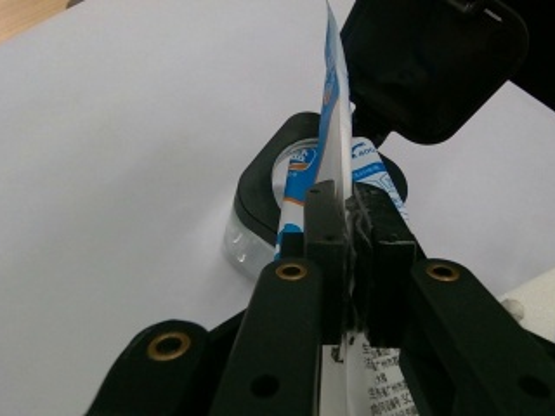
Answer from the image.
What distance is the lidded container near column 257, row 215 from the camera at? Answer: 16.6 cm
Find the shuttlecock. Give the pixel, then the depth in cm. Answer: I don't see any shuttlecock in this image.
